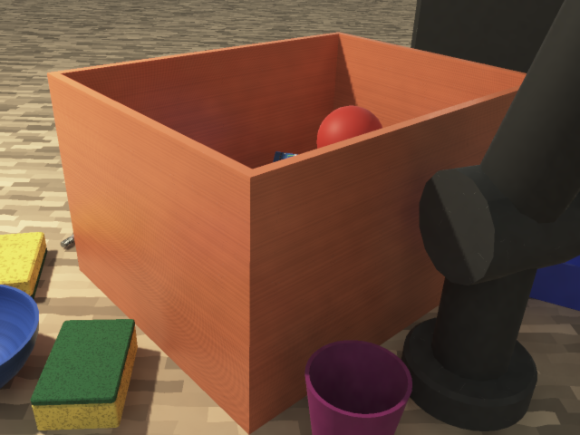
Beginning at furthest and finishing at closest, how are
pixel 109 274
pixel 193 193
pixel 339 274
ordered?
1. pixel 109 274
2. pixel 339 274
3. pixel 193 193

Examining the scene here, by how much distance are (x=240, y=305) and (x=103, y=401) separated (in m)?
0.14

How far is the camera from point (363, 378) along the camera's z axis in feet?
1.41

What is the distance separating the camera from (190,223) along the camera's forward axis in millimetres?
407

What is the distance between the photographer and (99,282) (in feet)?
1.95

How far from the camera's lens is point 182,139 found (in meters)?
0.39

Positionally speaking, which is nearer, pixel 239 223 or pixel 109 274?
pixel 239 223

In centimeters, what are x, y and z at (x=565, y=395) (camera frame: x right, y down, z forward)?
(23.9, 15.5, 49.0)

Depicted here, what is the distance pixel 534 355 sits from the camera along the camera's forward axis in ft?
1.75

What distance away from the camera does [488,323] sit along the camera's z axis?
426 millimetres

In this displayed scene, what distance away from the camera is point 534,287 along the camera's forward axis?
60.9 centimetres

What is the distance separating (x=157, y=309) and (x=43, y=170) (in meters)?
0.47

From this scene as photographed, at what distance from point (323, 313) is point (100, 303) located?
0.846ft

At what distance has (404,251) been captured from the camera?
0.50m

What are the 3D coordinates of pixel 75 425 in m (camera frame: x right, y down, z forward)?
(-0.165, 0.160, 0.434)

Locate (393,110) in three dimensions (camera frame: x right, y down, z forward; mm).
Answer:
(134, -139, 731)

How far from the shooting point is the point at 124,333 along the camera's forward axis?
0.49 meters

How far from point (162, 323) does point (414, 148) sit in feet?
0.87

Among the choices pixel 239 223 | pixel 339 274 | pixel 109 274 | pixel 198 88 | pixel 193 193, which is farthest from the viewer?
pixel 198 88

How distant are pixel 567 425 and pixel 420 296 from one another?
0.17m

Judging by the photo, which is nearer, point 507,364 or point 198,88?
point 507,364

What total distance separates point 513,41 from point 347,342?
28.42 inches

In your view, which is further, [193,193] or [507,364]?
[507,364]
